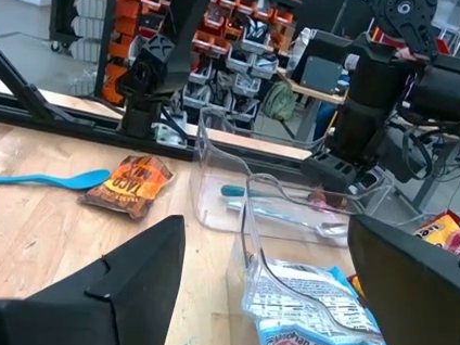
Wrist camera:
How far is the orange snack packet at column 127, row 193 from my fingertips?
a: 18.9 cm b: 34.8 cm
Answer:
b
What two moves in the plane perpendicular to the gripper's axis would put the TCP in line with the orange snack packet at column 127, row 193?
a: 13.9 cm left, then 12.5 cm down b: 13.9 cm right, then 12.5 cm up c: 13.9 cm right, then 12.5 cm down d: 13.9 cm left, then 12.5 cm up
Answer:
a
